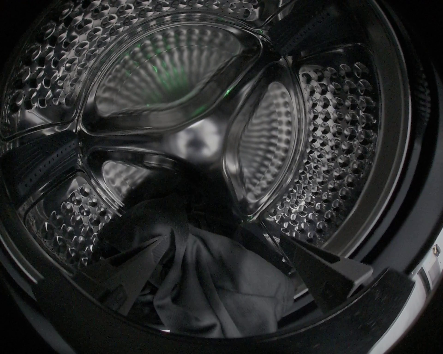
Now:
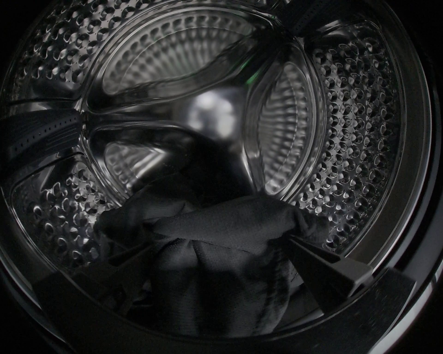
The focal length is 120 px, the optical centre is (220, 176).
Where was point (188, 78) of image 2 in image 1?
[178, 108]
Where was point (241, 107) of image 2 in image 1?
[224, 135]
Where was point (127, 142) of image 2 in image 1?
[122, 161]
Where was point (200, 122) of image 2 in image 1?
[187, 151]
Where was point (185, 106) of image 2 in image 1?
[175, 137]
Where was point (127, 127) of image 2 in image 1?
[123, 150]
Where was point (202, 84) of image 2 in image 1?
[190, 115]
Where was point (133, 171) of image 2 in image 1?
[130, 186]
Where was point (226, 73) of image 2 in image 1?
[211, 103]
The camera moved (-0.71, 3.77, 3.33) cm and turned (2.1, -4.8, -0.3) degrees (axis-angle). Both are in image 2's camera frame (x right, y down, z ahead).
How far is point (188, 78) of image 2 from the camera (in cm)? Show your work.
Match in image 1: (178, 108)
Lens distortion: too large to triangulate
Estimated depth ≈ 12.9 cm
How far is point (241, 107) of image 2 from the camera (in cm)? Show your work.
Match in image 1: (224, 135)
Lens distortion: too large to triangulate
Estimated depth ≈ 14.9 cm
